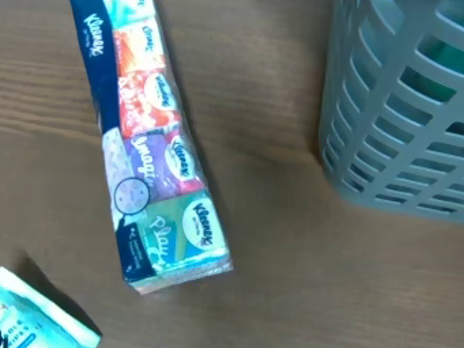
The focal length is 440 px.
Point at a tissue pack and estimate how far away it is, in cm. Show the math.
Pixel: (172, 244)
Edge pixels: (102, 145), (186, 122)
Apparent size = sqrt((186 - 102)^2 + (145 - 122)^2) = 87 px
Real size ≈ 6.5 cm
Depth = focal length * real size / apparent size = 440 * 6.5 / 87 = 32.9 cm
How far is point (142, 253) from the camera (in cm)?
29.9
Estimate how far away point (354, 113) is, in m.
0.255
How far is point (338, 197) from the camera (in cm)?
37.6
